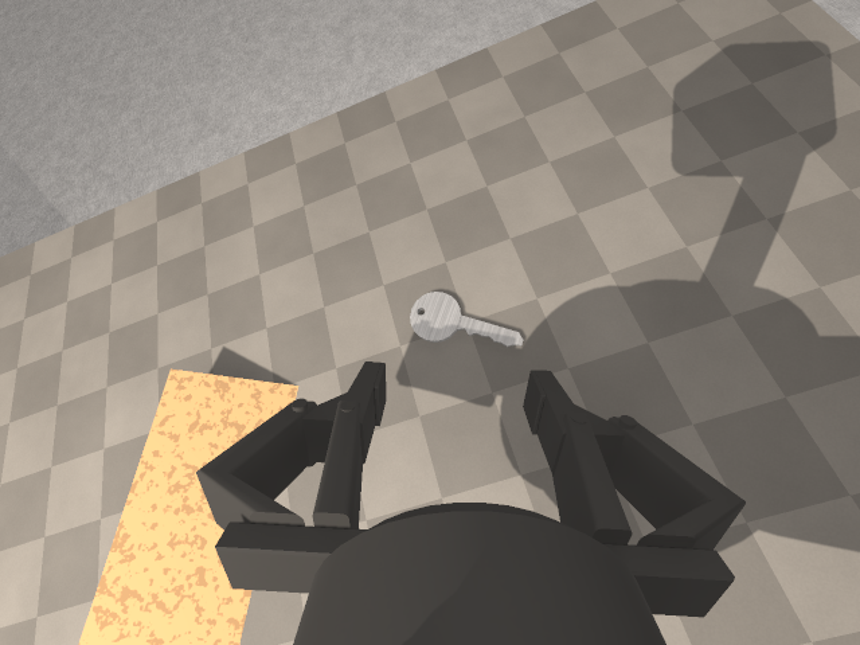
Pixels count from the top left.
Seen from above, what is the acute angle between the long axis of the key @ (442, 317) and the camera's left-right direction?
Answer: 12°
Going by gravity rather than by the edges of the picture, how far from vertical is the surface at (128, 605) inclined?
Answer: 69°
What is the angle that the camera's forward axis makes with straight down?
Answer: 20°
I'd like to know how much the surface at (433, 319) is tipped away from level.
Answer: 0°
